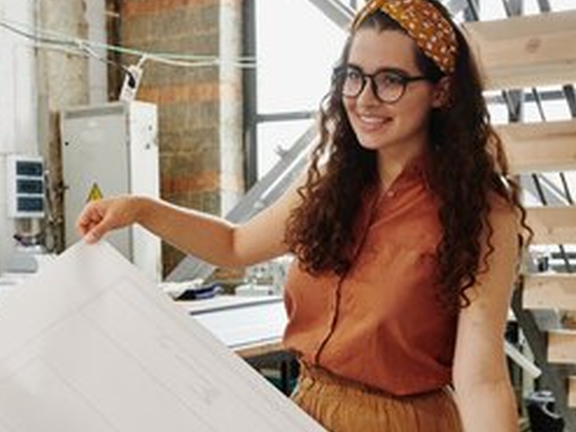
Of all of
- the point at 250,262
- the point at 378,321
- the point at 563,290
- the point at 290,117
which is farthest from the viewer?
the point at 290,117

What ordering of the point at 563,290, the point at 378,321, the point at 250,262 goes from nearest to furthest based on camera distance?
the point at 378,321 → the point at 250,262 → the point at 563,290

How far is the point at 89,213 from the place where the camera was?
135 centimetres

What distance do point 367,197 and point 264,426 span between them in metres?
0.58

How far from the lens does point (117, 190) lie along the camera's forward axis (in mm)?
5192

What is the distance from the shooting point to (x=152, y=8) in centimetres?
594

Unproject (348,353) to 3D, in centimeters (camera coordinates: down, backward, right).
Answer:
(20, -136, 9)

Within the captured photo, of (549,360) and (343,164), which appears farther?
(549,360)

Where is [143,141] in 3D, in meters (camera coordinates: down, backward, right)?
(-0.40, -5.26, -0.80)

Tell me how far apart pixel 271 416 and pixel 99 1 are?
17.2 ft

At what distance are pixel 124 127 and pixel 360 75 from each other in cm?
386

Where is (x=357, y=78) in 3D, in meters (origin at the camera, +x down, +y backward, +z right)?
(-0.20, -1.41, 0.10)

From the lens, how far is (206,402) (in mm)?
1048

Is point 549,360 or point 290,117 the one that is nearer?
point 549,360

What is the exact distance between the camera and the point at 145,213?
1.46m

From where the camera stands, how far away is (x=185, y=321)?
114cm

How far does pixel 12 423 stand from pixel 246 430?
0.85 ft

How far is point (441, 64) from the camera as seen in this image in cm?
142

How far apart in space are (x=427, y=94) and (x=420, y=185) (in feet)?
0.44

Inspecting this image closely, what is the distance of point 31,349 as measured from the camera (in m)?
1.08

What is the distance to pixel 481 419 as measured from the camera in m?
1.21

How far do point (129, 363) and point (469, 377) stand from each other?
0.46m

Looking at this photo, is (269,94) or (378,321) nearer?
(378,321)
